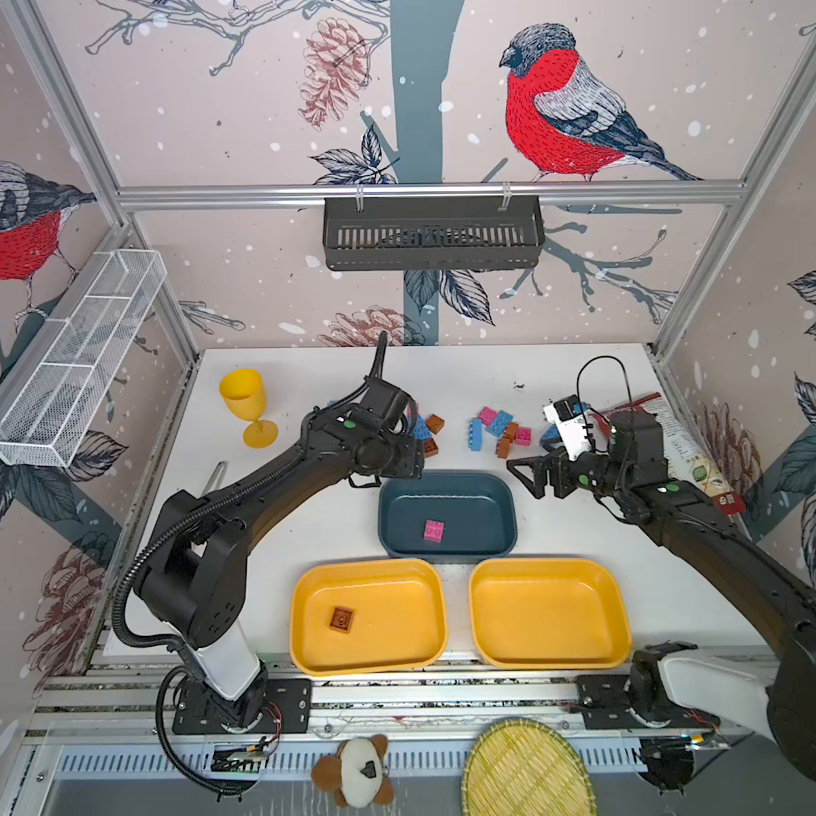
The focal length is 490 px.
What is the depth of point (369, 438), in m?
0.644
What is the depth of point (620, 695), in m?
0.748
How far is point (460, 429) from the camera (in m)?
1.089
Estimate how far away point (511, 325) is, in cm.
124.2
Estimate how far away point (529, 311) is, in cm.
122.3
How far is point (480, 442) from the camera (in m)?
1.068
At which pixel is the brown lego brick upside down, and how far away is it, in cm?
(341, 619), 81.2 cm
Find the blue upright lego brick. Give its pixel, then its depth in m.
(476, 433), 1.062 m
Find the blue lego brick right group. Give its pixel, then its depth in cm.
(502, 419), 110.6 cm
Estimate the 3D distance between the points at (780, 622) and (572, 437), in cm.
33.9
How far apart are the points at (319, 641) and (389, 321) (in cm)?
73.8
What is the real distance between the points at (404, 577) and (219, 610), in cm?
44.4
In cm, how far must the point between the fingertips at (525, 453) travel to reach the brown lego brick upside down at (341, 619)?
41.2
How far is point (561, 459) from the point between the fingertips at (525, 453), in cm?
10.8
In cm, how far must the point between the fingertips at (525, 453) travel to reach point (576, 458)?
10.9
